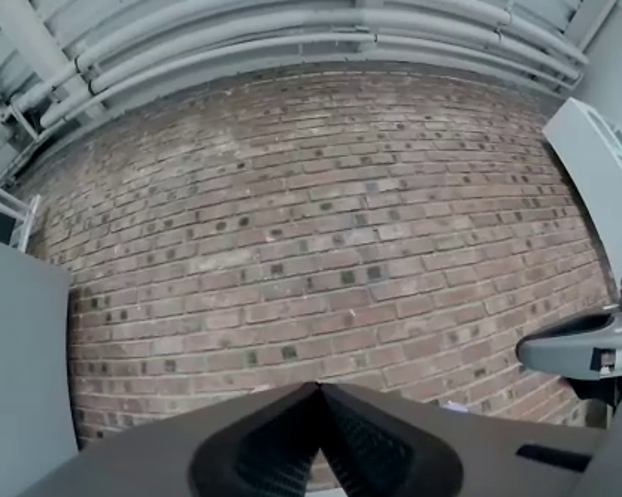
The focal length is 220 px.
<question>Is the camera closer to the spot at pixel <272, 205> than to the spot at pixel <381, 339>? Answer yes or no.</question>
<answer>No.</answer>
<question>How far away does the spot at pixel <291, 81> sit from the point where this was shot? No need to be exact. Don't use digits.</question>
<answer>One hundred four centimetres.</answer>
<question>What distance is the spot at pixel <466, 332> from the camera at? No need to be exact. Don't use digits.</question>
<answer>Fifty-six centimetres.</answer>
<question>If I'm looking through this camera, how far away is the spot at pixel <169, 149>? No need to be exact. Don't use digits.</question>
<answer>Eighty-nine centimetres.</answer>
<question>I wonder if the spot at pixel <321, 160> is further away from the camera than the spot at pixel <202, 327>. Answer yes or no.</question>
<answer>Yes.</answer>
